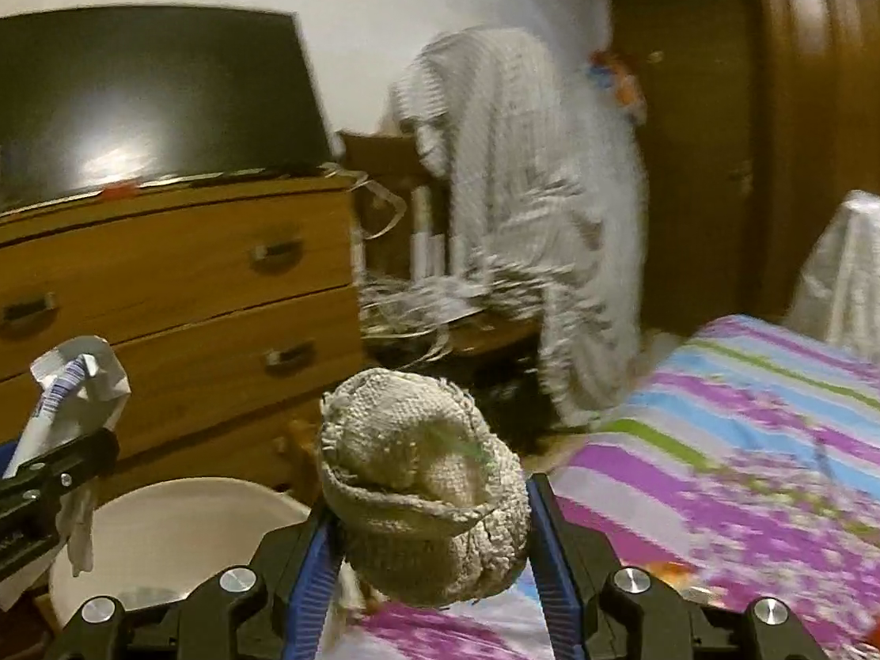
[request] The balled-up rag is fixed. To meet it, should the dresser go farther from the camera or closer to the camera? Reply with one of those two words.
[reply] closer
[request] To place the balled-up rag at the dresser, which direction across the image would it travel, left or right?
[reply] left
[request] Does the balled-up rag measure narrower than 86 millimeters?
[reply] Yes.
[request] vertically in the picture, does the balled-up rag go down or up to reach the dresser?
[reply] up
